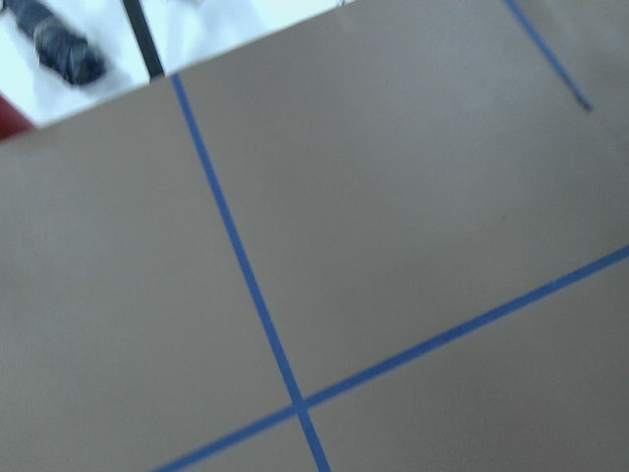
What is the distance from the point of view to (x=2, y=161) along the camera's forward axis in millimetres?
564

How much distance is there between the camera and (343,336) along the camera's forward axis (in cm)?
44.9

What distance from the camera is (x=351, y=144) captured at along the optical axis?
20.89 inches

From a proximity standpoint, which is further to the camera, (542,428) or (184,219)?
(184,219)

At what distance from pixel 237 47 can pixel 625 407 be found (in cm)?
58.2

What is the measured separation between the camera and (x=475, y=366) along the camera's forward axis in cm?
42.8

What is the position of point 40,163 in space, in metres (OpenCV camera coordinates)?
(-0.335, -0.092, 0.558)

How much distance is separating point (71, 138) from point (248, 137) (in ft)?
0.736

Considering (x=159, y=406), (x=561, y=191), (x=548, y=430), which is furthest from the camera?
(x=561, y=191)

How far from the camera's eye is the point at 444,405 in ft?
1.369

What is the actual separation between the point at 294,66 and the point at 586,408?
48.9cm

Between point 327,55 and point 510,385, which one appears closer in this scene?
point 510,385

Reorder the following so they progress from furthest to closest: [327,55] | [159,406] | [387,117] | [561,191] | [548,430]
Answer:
1. [327,55]
2. [387,117]
3. [561,191]
4. [159,406]
5. [548,430]

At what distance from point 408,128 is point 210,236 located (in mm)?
258

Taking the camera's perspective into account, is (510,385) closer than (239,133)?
Yes

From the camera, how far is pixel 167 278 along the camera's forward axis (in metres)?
0.489

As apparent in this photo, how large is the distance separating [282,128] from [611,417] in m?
0.442

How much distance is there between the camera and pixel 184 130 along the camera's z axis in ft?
1.830

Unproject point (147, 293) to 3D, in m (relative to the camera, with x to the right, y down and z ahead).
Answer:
(-0.177, 0.058, 0.484)

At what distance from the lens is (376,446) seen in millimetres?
410

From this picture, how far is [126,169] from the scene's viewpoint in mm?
544

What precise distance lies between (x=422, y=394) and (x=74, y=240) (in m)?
0.408

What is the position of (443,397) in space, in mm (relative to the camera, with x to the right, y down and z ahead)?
(118, 146, 420)
